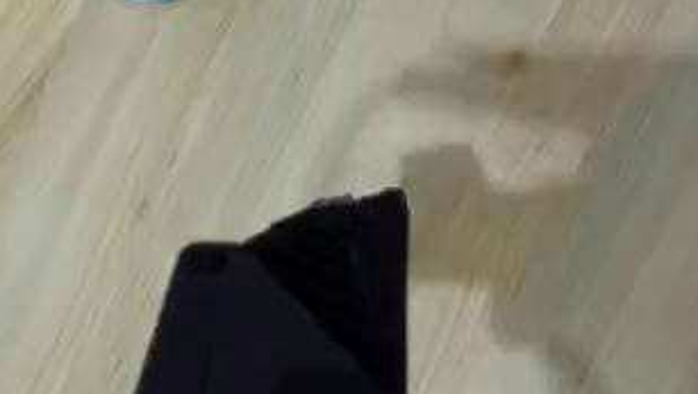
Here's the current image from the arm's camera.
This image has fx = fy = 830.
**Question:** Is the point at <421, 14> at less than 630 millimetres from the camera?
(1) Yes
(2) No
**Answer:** (1) Yes

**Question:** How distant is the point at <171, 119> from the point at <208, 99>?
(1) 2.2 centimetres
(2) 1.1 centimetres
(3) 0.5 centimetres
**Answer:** (1) 2.2 centimetres

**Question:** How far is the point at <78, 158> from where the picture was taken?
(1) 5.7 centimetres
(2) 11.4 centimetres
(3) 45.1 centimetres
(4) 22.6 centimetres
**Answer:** (3) 45.1 centimetres

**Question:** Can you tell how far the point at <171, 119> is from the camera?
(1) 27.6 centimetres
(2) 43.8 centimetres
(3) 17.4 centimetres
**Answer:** (2) 43.8 centimetres

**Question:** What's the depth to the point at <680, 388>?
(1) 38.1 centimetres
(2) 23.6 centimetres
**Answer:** (1) 38.1 centimetres

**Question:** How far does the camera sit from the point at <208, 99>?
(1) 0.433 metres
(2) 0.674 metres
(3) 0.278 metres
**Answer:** (1) 0.433 metres

